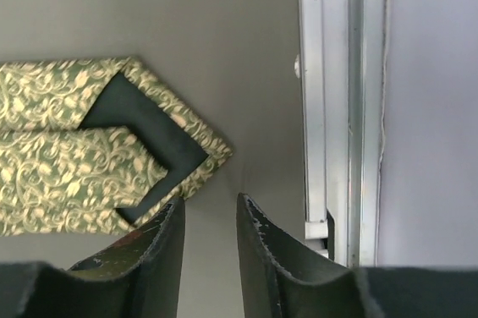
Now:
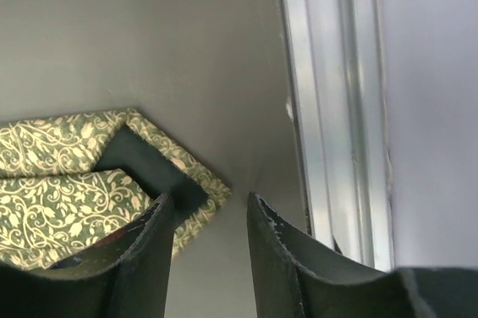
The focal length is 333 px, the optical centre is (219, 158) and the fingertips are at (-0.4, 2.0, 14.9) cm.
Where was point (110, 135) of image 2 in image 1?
[106, 86]
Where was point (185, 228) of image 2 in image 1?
[181, 189]
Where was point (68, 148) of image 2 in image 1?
[59, 98]
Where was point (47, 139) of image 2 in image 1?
[36, 87]
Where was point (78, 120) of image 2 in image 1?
[72, 67]
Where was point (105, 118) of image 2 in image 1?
[102, 67]
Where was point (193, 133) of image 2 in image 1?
[196, 89]
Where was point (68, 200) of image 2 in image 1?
[66, 158]
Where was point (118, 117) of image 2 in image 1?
[117, 67]
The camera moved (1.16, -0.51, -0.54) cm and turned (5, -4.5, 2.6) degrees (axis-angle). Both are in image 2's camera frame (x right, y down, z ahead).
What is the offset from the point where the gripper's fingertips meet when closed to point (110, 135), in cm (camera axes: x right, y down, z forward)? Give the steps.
Match in image 1: (106, 86)
Lens distortion: small
With the camera's turn undone = (106, 86) rotated by (-5, 4.5, -2.6) degrees = (133, 122)
Shift in x = 133 - 110 = 23 px
Pixels from centre = 133 - 219 = -86 px
Depth = (focal length * move right - pixels from centre * move ahead) / shift = (333 * 1.16 - (-86) * (-0.54)) / 23 = (386.28 - 46.44) / 23 = 339.84 / 23 = 14.8 cm
Right of the camera = (x - centre x) * depth / focal length = (110 - 219) * 14.8 / 333 = -4.8 cm
Down from the camera = (y - centre y) * depth / focal length = (135 - 158) * 14.8 / 333 = -1.0 cm
From the fingertips = (right, down, depth) - fingertips = (-4.8, -1.0, 14.8) - (-0.4, 2.0, 14.9) = (-4.4, -3.0, -0.1) cm
If I closed now, would that point be between the fingertips? no
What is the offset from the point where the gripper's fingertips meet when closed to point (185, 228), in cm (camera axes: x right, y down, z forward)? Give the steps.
Match in image 1: (181, 189)
Lens distortion: small
With the camera's turn undone = (181, 189) rotated by (-5, 4.5, -2.6) degrees = (209, 219)
Shift in x = 209 - 185 = 24 px
Pixels from centre = 209 - 219 = -10 px
Depth = (focal length * move right - pixels from centre * move ahead) / shift = (333 * 1.16 - (-10) * (-0.54)) / 24 = (386.28 - 5.4) / 24 = 380.88 / 24 = 15.9 cm
Right of the camera = (x - centre x) * depth / focal length = (185 - 219) * 15.9 / 333 = -1.6 cm
Down from the camera = (y - centre y) * depth / focal length = (228 - 158) * 15.9 / 333 = 3.3 cm
From the fingertips = (right, down, depth) - fingertips = (-1.6, 3.3, 15.9) - (-0.4, 2.0, 14.9) = (-1.2, 1.3, 1.0) cm
If I closed now, would that point be between the fingertips? maybe
